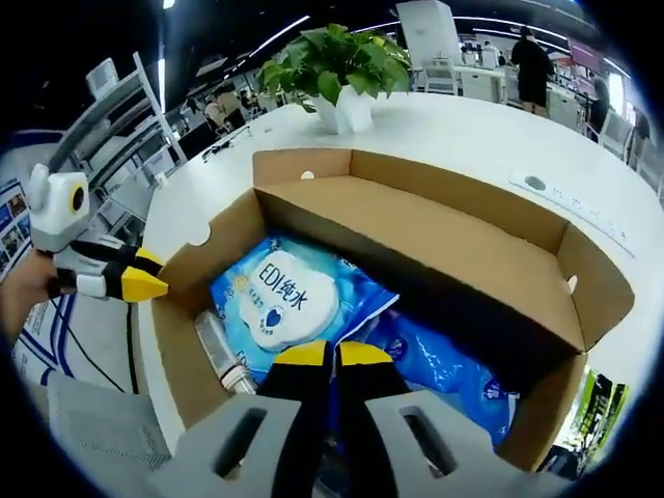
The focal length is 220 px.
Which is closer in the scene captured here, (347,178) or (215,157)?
(347,178)

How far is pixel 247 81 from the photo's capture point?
466.1cm

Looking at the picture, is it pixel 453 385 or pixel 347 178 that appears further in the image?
pixel 347 178

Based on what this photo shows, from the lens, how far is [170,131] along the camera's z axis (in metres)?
1.321

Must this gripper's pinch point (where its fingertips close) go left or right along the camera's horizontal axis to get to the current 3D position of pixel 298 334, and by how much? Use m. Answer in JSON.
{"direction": "left", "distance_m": 0.034}

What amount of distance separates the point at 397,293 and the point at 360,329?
0.033m

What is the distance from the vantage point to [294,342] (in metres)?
0.132

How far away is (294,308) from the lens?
14.3 cm

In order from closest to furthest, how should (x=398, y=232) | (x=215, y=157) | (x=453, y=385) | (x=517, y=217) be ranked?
1. (x=453, y=385)
2. (x=398, y=232)
3. (x=517, y=217)
4. (x=215, y=157)

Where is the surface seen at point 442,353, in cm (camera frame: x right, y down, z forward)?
(5.9, 5.8, 9.6)

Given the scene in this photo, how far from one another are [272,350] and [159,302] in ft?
0.402

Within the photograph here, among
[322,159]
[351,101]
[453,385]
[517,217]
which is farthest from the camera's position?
[351,101]

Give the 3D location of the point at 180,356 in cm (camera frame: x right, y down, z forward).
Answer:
(-11.7, 8.5, 12.1)

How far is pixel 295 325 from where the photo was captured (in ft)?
0.449

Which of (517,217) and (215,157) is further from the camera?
(215,157)

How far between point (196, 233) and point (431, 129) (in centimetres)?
56.6

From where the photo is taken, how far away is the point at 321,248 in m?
0.165

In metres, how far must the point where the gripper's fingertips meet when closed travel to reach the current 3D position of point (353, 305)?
0.018

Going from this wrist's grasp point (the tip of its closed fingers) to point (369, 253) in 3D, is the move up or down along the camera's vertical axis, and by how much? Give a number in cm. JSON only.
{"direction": "up", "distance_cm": 5.0}

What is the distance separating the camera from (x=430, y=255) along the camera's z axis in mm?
106

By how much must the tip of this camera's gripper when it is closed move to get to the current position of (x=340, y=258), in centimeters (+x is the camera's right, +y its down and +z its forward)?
(-0.6, -4.6, 2.4)

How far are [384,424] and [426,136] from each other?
0.491 metres

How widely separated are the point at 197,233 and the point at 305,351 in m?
0.394

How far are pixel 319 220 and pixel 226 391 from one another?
0.158 meters

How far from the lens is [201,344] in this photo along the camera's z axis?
0.550 ft

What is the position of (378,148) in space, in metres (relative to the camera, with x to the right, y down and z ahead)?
(0.091, -0.192, 0.400)

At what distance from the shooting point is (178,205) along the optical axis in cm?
56.4
